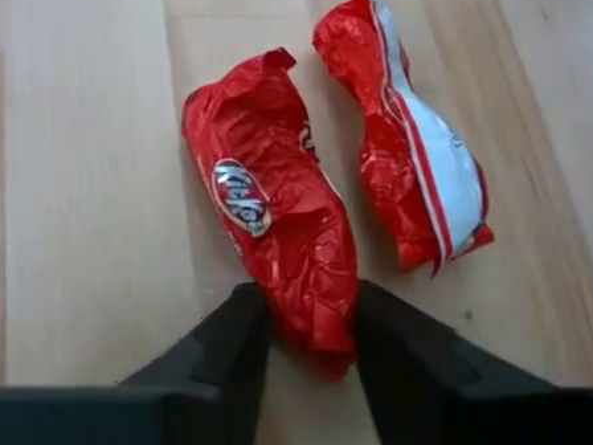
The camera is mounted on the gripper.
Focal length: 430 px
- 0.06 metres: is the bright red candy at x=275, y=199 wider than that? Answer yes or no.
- no
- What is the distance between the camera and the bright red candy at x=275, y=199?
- 4 inches
